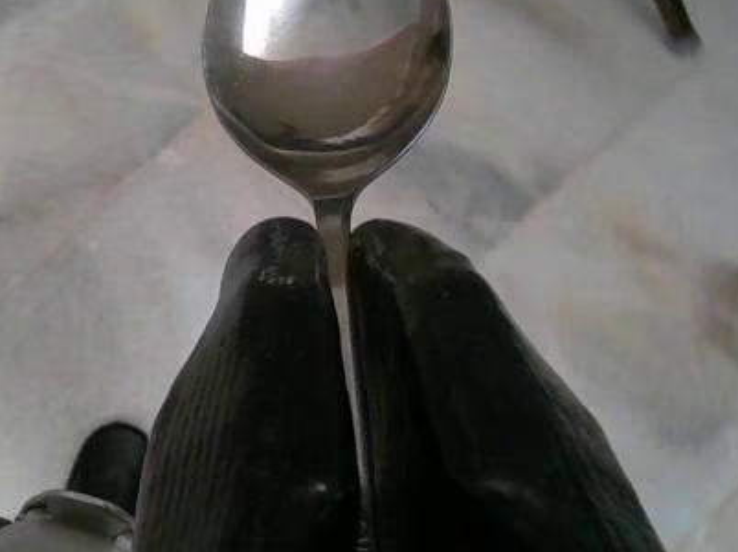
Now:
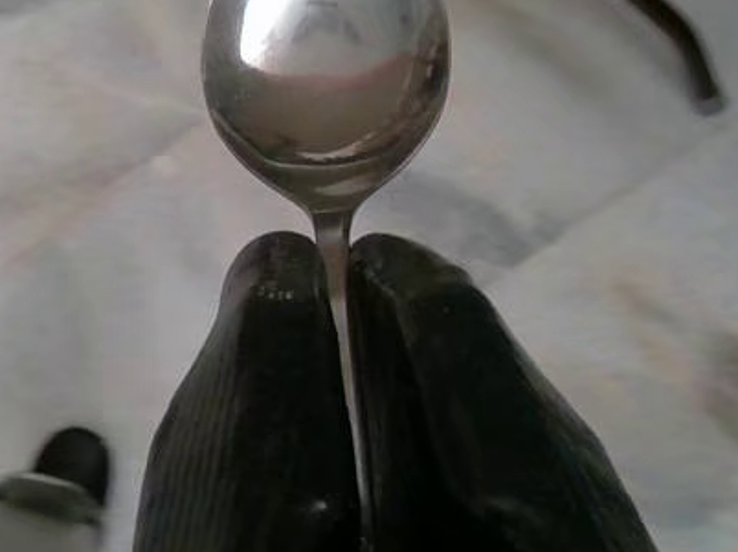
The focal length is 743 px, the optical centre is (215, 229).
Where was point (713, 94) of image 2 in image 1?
[689, 35]
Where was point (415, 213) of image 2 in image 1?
[420, 179]
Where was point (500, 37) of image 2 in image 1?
out of view
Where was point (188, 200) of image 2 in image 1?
[200, 191]
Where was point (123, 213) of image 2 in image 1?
[138, 210]
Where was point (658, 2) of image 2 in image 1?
out of view
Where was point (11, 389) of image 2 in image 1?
[50, 396]
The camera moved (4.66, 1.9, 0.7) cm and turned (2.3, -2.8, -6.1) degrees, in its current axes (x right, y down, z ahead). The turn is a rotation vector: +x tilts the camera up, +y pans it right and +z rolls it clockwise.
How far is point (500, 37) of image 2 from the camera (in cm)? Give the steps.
Match in image 1: out of view, so can't triangulate
Estimated depth ≈ 81.8 cm
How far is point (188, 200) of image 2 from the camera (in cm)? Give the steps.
Match in image 1: (200, 191)
Lens distortion: small
With the camera's turn undone = (200, 191) rotated by (-2.3, 2.8, 6.1) degrees = (239, 221)
Shift in x = 239 - 188 = 51 px
Pixels from centre = 239 - 215 = 24 px
Depth = (focal length · move right - pixels from centre · move ahead) / shift = (743 · 4.66 - 24 · 0.7) / 51 = (3462.38 - 16.8) / 51 = 3445.58 / 51 = 67.6 cm
